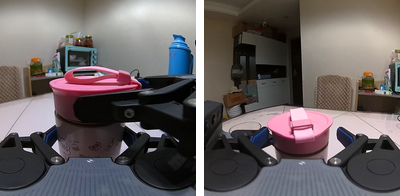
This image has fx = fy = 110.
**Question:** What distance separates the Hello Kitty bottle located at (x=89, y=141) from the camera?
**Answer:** 9.2 centimeters

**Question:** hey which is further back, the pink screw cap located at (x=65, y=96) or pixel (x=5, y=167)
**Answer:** the pink screw cap located at (x=65, y=96)

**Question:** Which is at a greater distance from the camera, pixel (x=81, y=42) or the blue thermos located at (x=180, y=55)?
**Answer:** pixel (x=81, y=42)

